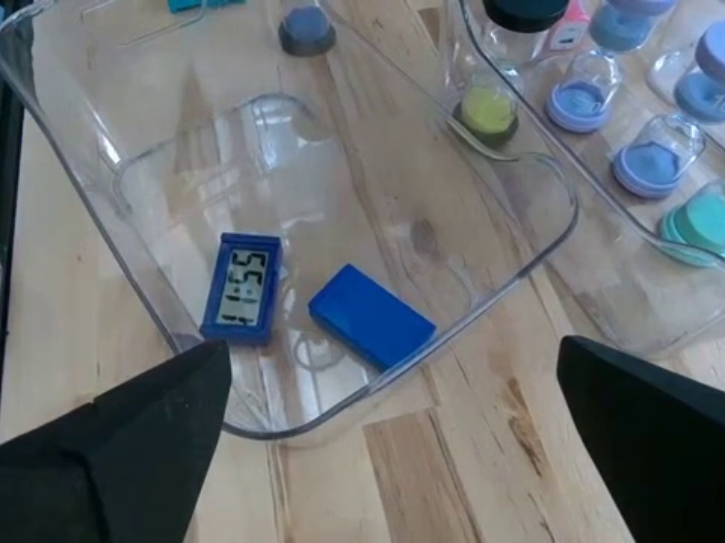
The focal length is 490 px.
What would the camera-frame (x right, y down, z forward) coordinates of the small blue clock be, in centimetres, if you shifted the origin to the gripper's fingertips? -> (-7.5, 0.1, 15.4)
